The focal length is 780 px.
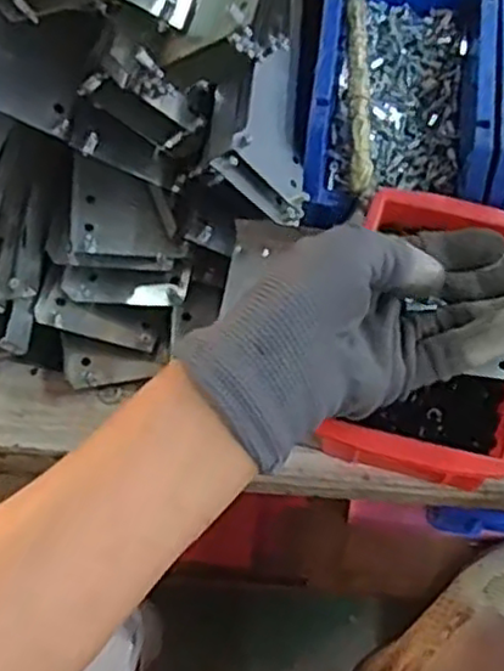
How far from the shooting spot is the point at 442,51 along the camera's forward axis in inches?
18.93

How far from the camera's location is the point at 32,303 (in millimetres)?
407

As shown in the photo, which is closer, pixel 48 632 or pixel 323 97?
pixel 48 632

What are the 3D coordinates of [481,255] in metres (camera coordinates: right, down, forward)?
(0.110, -0.038, 0.364)

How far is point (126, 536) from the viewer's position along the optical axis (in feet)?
0.949

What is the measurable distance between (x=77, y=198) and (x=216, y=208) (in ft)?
0.234

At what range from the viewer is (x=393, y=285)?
331 millimetres

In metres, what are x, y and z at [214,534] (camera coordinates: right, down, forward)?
(-0.034, 0.188, 0.731)

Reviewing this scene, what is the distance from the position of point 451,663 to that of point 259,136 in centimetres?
42.9

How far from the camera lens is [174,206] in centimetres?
41.8

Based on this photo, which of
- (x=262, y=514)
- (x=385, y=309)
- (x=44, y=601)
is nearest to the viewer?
(x=44, y=601)

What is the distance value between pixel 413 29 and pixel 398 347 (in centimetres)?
24.4

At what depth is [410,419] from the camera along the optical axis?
37.2 centimetres

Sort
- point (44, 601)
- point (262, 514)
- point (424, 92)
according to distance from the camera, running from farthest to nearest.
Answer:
1. point (262, 514)
2. point (424, 92)
3. point (44, 601)

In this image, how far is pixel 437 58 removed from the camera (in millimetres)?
481

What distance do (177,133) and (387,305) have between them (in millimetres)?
142

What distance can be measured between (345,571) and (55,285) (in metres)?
0.460

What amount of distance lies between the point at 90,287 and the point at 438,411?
0.196m

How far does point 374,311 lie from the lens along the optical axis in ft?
1.120

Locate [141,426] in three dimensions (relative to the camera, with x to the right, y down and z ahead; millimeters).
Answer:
(-40, 34, 292)

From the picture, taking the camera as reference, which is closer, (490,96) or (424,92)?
(490,96)

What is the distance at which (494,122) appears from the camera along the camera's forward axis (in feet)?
1.347

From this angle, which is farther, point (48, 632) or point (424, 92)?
point (424, 92)
